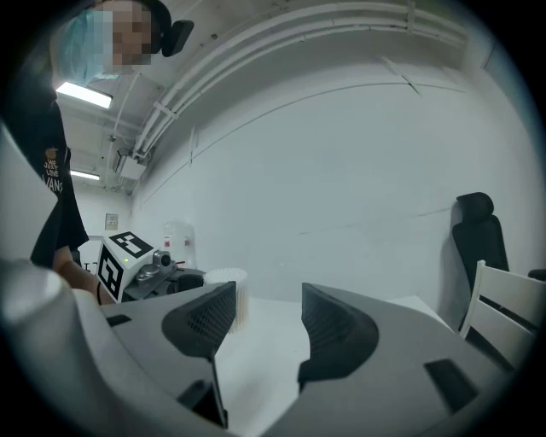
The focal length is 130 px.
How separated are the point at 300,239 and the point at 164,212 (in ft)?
6.669

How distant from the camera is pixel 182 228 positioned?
117.3cm

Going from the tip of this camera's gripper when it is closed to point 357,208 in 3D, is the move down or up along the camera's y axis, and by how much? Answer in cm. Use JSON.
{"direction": "up", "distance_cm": 11.2}

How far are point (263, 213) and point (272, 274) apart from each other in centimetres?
42.1

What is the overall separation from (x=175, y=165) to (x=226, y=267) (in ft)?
5.845

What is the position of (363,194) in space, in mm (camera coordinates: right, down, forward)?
(527, -142, 639)

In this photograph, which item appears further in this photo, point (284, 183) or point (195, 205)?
point (195, 205)

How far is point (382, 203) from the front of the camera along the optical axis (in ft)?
1.935

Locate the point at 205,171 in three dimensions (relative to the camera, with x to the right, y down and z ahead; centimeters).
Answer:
(-71.5, -51.6, 125.1)

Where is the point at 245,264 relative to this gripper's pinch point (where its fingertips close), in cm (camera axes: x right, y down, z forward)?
(-19.2, 28.6, 82.2)

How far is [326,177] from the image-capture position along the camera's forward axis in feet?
2.421

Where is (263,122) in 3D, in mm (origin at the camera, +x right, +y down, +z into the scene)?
(-75, -857, 986)

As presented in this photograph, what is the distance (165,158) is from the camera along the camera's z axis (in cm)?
190.0

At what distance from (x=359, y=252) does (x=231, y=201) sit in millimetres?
978

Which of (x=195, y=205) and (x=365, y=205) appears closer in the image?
(x=365, y=205)

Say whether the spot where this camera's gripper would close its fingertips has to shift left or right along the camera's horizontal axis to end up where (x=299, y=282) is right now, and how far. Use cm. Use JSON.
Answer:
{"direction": "right", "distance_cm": 18.3}

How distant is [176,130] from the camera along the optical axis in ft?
6.280

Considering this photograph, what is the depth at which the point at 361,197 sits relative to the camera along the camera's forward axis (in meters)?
0.644

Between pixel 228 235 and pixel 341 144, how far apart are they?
3.491ft

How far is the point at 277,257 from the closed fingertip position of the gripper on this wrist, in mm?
746

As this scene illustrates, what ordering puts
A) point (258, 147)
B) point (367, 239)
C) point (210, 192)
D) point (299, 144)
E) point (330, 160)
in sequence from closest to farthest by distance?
point (367, 239)
point (330, 160)
point (299, 144)
point (258, 147)
point (210, 192)

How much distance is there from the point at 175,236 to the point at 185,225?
6.27 inches

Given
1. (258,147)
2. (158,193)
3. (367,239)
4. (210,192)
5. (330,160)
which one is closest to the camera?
(367,239)

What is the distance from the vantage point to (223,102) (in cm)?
132.2

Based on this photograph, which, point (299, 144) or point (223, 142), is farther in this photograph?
point (223, 142)

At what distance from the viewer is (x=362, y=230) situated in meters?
0.630

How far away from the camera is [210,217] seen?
3.731 ft
